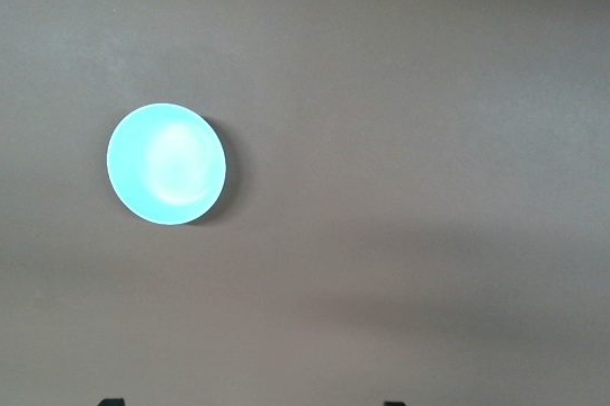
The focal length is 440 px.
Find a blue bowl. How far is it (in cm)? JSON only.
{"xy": [168, 163], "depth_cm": 47.0}
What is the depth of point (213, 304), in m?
0.516
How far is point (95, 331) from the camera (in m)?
0.530
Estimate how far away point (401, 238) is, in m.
0.489
